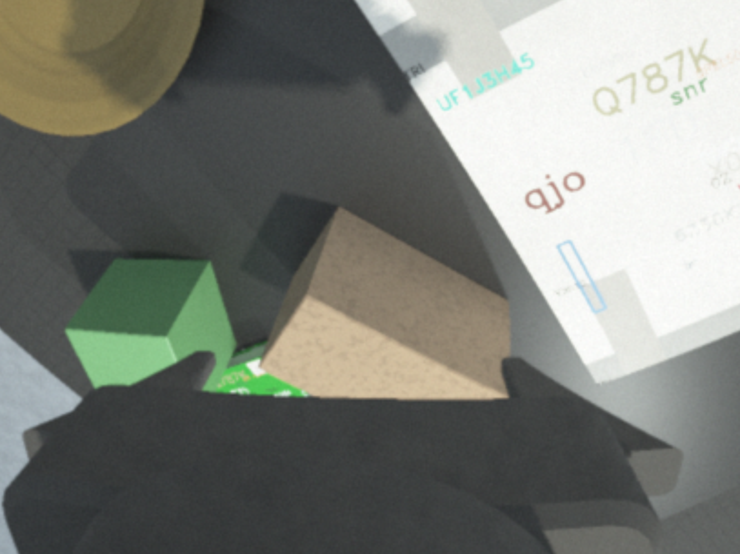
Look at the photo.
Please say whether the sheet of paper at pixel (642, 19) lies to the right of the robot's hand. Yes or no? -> yes
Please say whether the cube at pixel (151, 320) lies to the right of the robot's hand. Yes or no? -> no
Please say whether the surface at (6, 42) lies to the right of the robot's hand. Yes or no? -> no
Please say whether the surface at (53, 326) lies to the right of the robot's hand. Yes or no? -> no
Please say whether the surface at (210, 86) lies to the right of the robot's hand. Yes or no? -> no
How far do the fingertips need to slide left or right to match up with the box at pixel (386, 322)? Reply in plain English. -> Roughly 0.6 cm to the right for the box at pixel (386, 322).
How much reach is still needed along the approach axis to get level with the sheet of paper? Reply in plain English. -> 8.7 cm ahead.
